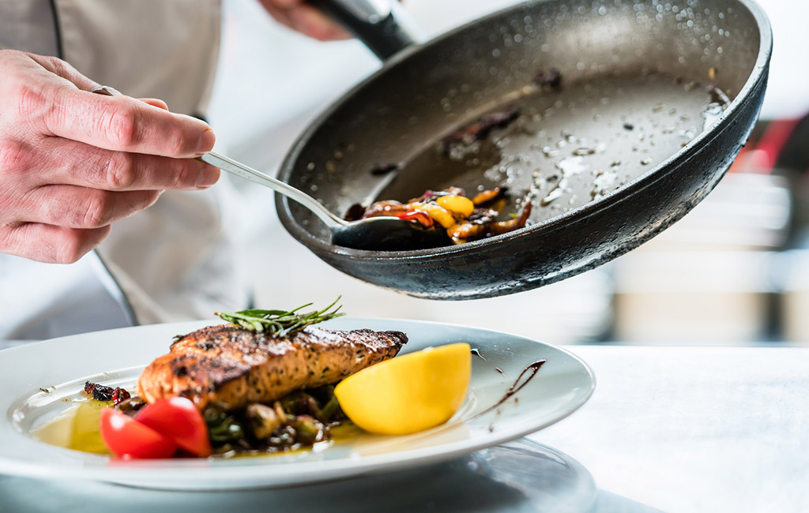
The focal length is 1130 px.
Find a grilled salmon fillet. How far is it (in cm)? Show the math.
Location: (261, 364)
Opposite edges: (137, 380), (404, 342)
Size in pixels = √((404 - 137)² + (380 - 342)²) = 270 px
Physical size ≈ 12.8 cm
Depth = focal length × physical size / size in pixels = 1130 × 12.8 / 270 = 53.6 cm
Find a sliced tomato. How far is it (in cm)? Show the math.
Location: (133, 437)
Opposite edges: (99, 421), (173, 454)
Size in pixels = √((173 - 99)² + (454 - 421)²) = 81 px
Physical size ≈ 3.4 cm
Depth = focal length × physical size / size in pixels = 1130 × 3.4 / 81 = 47.4 cm
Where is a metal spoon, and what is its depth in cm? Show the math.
Location: (338, 226)
Opposite edges: (91, 91), (447, 243)
Size in pixels = √((447 - 91)² + (243 - 91)²) = 387 px
Physical size ≈ 21.2 cm
Depth = focal length × physical size / size in pixels = 1130 × 21.2 / 387 = 61.9 cm
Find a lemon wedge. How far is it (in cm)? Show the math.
Location: (407, 390)
Opposite edges: (344, 411), (470, 369)
Size in pixels = √((470 - 344)² + (411 - 369)²) = 133 px
Physical size ≈ 5.9 cm
Depth = focal length × physical size / size in pixels = 1130 × 5.9 / 133 = 50.1 cm
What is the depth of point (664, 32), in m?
0.716
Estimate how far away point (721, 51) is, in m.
0.669
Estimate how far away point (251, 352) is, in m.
0.531
